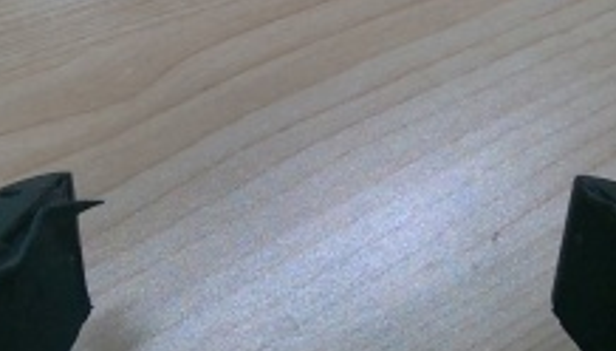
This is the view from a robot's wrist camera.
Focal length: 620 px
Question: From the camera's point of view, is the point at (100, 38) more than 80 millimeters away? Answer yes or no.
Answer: Yes.

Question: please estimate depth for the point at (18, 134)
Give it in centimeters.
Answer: 13.5

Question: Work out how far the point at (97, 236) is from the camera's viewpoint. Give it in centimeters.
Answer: 12.4

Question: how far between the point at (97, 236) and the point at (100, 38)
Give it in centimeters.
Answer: 5.5

